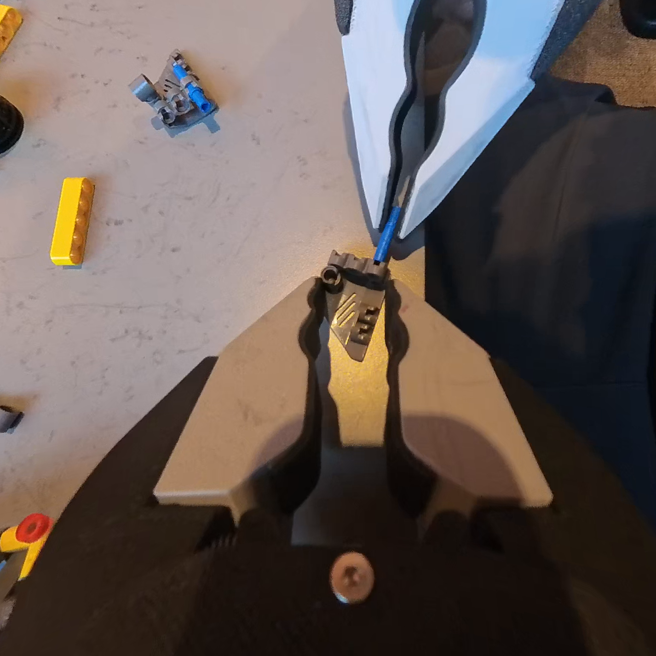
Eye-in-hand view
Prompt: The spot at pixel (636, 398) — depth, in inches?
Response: roughly 7.8 in

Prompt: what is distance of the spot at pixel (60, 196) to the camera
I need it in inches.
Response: roughly 6.9 in

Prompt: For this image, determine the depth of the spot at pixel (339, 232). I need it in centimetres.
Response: roughly 16.0 cm

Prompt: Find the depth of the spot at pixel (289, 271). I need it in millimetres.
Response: roughly 159 mm

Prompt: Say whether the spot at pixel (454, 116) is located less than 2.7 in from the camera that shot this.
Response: no

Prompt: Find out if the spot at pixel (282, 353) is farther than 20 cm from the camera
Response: no

